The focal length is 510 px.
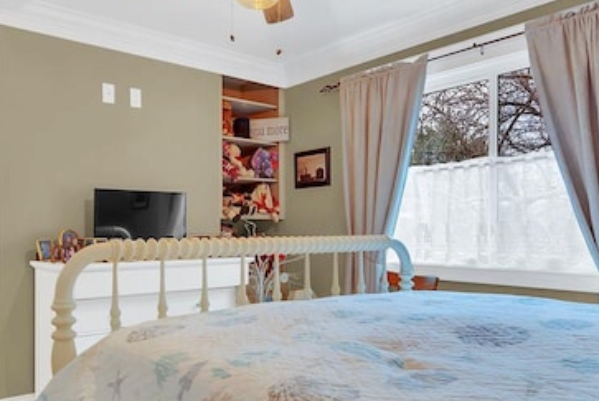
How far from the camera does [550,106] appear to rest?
9.23 feet

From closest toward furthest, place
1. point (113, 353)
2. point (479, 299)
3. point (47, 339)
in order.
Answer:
point (113, 353)
point (479, 299)
point (47, 339)

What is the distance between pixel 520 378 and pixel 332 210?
305 centimetres

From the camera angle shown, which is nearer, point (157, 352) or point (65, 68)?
point (157, 352)

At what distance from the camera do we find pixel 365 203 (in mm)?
3556

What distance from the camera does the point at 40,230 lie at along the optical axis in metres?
2.79

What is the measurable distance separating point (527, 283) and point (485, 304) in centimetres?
146

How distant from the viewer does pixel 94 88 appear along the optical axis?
3091 mm

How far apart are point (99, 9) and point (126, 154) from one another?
0.87m

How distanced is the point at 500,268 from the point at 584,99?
97 cm

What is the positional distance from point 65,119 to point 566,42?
107 inches

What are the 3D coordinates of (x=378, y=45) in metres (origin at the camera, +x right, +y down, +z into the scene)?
(0.51, -1.04, 3.64)

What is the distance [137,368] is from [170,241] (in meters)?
0.60

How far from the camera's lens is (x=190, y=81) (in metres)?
3.62

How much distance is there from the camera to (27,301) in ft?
8.94

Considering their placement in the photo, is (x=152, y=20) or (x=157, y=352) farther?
(x=152, y=20)

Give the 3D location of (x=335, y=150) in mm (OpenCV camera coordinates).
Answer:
(246, -361, 3914)

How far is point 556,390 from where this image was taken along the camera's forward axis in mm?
811

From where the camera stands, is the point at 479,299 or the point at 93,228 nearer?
the point at 479,299

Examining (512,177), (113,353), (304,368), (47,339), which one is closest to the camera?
(304,368)

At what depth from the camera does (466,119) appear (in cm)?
339

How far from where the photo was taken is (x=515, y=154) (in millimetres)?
3132

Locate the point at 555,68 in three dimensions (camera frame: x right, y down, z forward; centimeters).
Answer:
(124, -64, 280)
